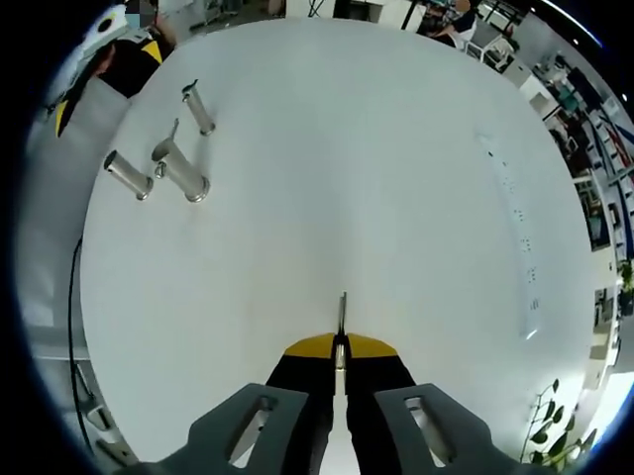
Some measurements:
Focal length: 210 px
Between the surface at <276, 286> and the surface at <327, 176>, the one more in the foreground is the surface at <276, 286>.
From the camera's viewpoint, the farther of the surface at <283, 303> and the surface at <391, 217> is the surface at <391, 217>.
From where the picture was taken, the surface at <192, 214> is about 6 inches away.
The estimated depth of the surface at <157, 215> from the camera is 6 inches.
